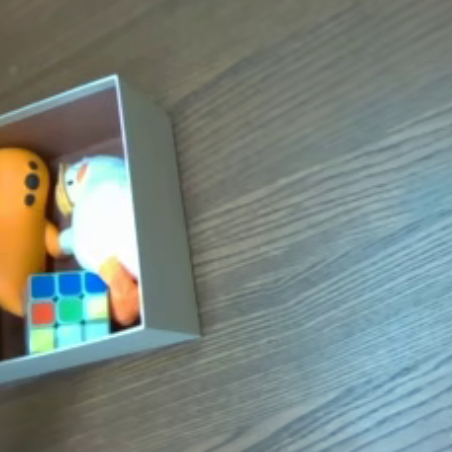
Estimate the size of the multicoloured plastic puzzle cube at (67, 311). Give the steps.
True span ≈ 5.3 cm
Edge pixels: (65, 273), (69, 346)
Apparent span = sqrt((69 - 65)^2 + (346 - 273)^2) = 73 px
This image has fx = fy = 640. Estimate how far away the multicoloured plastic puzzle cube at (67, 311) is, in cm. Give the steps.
Depth = focal length * true span / apparent span = 640 * 5.3 / 73 = 46.5 cm
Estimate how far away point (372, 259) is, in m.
0.467
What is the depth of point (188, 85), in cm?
57.0
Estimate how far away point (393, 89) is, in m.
0.502
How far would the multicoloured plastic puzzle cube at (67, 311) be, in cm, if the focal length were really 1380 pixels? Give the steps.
Depth = focal length * true span / apparent span = 1380 * 5.3 / 73 = 100.2 cm
